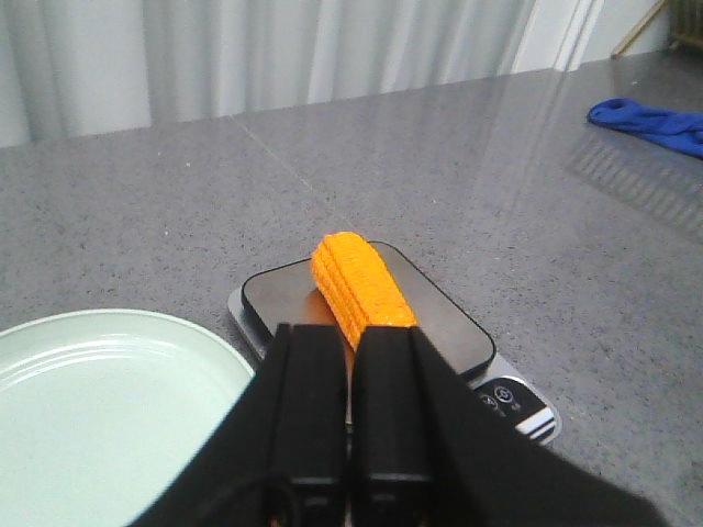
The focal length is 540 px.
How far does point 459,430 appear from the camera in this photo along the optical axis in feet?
0.25

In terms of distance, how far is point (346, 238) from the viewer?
370 mm

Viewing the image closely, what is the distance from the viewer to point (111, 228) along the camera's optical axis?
1.525 ft

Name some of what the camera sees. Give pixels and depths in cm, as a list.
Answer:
- blue cloth (650, 122): 85.2 cm

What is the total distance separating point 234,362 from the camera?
0.34 metres

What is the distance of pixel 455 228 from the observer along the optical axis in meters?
0.54

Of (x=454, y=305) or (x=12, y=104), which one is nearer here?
(x=454, y=305)

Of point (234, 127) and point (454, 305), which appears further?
point (234, 127)

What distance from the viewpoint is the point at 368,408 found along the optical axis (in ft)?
0.29

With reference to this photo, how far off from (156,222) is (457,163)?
36.1 cm

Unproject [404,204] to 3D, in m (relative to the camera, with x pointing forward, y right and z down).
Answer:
(0.563, 0.055, -0.036)

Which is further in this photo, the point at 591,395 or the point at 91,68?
the point at 91,68

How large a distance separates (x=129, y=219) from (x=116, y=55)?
0.19 m

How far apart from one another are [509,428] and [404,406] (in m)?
0.02

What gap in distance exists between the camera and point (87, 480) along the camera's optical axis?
0.28 m

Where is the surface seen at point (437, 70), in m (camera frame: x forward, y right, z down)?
(0.881, 0.139, -0.275)

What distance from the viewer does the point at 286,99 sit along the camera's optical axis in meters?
0.71

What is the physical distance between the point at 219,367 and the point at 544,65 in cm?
94.2
